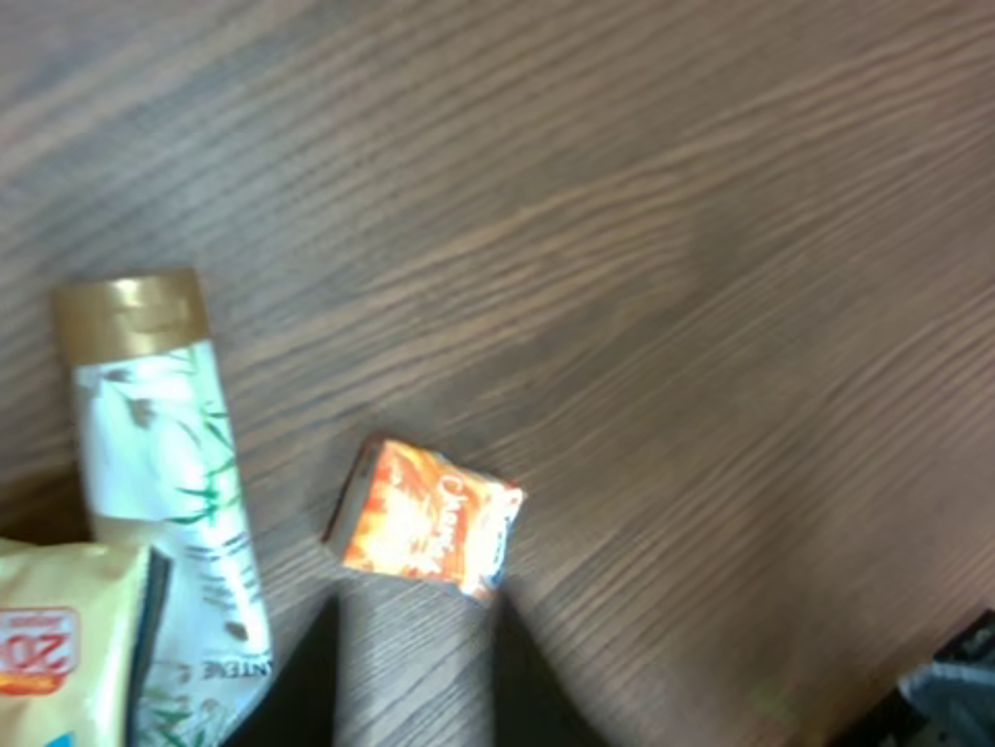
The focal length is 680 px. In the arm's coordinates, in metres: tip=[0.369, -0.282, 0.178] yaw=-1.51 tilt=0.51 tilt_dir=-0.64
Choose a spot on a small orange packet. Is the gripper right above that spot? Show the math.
Small orange packet: at (428, 511)
Spot straight below the gripper: (243, 426)
Offset right in the picture ~ 0.067 m
Offset up in the picture ~ -0.032 m
Picture right, in the arm's axes = (cos(yaw), sin(yaw)) = (cos(-1.51), sin(-1.51)) = (0.061, -0.998)
Picture up, in the arm's axes = (-sin(yaw), cos(yaw)) = (0.998, 0.061)
Move = offset right * picture right + offset up * picture up = 0.067 * (0.061, -0.998) + (-0.032) * (0.998, 0.061) = (-0.028, -0.069) m
New position = tip + move = (0.369, -0.282) + (-0.028, -0.069) = (0.341, -0.351) m
Length of the move = sqrt((-0.028)**2 + (-0.069)**2) = 0.074 m
Lined up (within 0.02 m)? 0.074 >= 0.02, so no
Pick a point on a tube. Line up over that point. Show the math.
Tube: at (133, 320)
Spot straight below the gripper: (243, 426)
Offset right in the picture ~ -0.040 m
Offset up in the picture ~ 0.041 m
Picture right, in the arm's axes = (cos(yaw), sin(yaw)) = (cos(-1.51), sin(-1.51)) = (0.061, -0.998)
Picture up, in the arm's axes = (-sin(yaw), cos(yaw)) = (0.998, 0.061)
Move = offset right * picture right + offset up * picture up = -0.040 * (0.061, -0.998) + 0.041 * (0.998, 0.061) = (0.038, 0.042) m
New position = tip + move = (0.369, -0.282) + (0.038, 0.042) = (0.407, -0.240) m
Length of the move = sqrt(0.038**2 + 0.042**2) = 0.057 m
Lined up before moving (within 0.02 m)? 0.057 >= 0.02, so no
